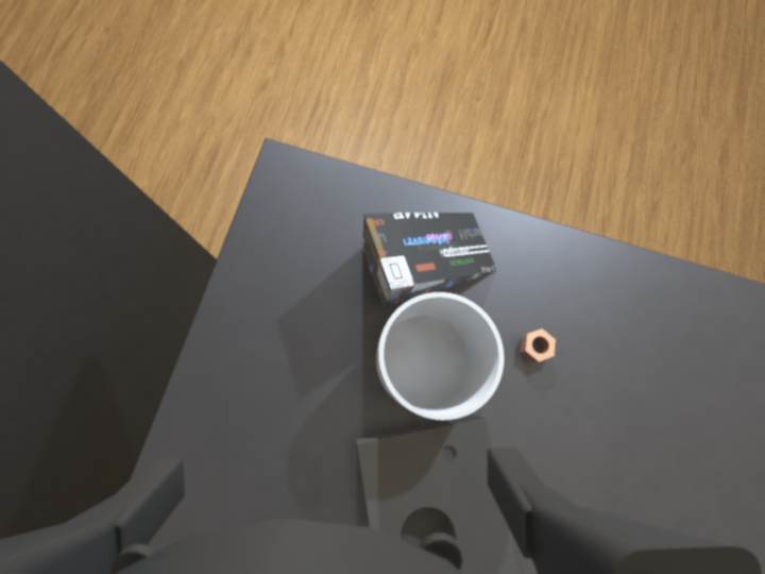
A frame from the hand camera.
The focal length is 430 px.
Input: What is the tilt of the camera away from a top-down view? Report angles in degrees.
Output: 14°
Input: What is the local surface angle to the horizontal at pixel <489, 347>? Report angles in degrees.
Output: 89°
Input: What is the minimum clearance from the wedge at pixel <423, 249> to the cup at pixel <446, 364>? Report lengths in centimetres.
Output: 1.2 centimeters
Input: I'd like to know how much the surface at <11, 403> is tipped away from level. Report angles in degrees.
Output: 90°
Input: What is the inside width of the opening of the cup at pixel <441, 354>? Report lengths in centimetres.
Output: 8.5 centimeters
